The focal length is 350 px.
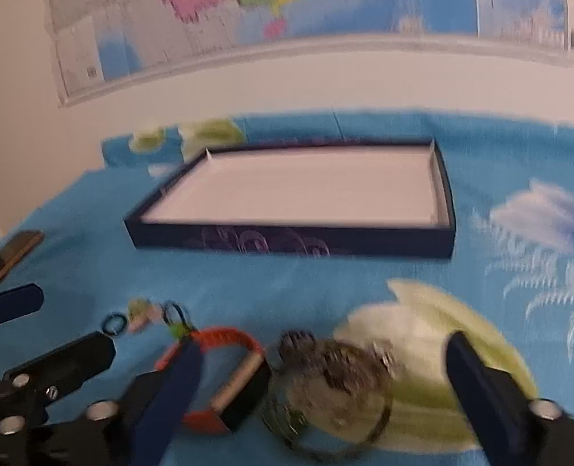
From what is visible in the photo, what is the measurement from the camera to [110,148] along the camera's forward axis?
24.55 inches

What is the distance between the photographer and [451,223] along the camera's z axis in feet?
0.771

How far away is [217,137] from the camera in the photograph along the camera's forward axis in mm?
539

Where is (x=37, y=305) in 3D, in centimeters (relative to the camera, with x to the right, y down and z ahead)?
(-16.9, 4.6, 19.0)

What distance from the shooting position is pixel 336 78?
45.7 centimetres

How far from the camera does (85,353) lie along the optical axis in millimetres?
125

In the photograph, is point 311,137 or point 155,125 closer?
point 311,137

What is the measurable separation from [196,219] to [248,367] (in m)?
0.217

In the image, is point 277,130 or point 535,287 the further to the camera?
point 277,130

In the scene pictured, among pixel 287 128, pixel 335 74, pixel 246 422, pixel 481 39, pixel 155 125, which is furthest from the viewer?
pixel 155 125

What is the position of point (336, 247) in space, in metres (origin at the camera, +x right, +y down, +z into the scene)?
(0.038, 0.011, 0.267)

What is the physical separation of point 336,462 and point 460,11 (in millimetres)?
491

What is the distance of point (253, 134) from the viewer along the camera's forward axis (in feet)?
1.698

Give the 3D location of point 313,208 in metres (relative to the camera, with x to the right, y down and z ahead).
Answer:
(0.025, -0.023, 0.337)

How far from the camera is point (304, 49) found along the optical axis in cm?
44.7

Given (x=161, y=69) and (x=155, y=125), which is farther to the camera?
(x=155, y=125)

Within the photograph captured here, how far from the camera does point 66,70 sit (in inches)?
22.94

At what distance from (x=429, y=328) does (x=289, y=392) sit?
0.093m

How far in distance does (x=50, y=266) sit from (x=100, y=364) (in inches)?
10.74

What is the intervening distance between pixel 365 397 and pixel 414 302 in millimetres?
78

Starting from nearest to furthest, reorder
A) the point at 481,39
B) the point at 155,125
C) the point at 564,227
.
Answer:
the point at 564,227
the point at 481,39
the point at 155,125

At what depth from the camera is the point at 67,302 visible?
0.902 feet

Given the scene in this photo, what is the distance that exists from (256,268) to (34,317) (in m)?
0.222
